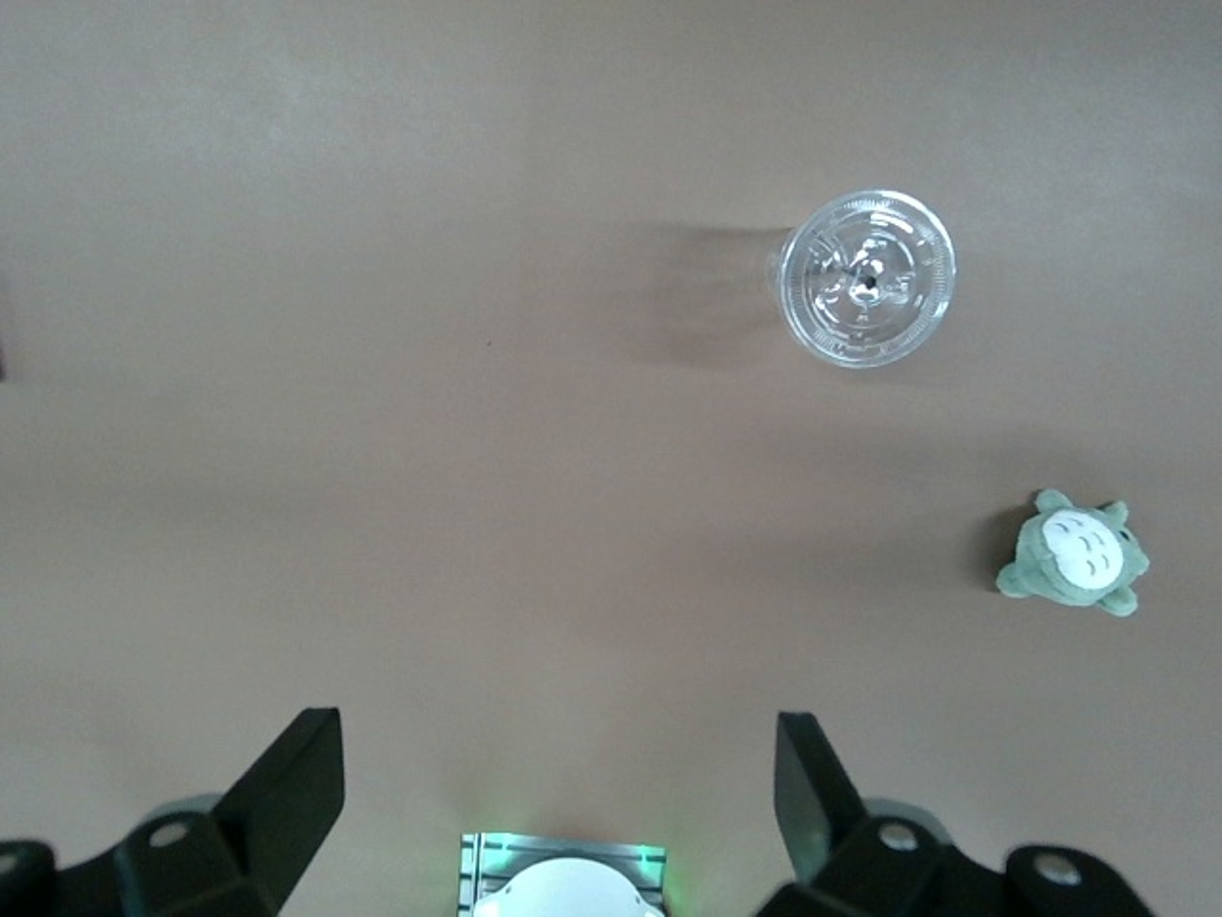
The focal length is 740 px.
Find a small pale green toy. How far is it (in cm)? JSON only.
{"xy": [1075, 558], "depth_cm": 55.5}
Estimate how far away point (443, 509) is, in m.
0.608
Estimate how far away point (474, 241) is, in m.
0.546
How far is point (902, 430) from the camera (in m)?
0.592
